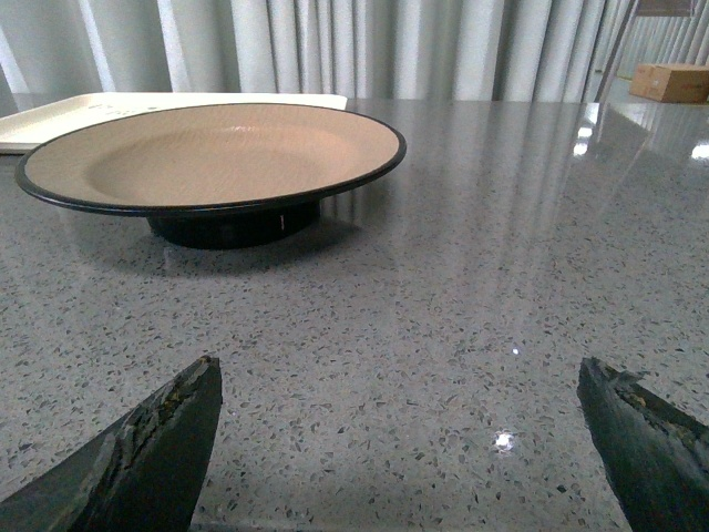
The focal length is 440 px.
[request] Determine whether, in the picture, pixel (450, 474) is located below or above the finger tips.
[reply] below
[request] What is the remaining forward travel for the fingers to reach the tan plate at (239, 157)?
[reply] 26.0 centimeters
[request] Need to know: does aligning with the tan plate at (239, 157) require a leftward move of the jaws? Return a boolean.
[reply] true
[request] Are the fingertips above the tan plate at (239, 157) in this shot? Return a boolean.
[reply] false
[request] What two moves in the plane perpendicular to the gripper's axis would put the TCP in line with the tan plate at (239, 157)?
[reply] 9.7 centimeters to the left, 2.4 centimeters down
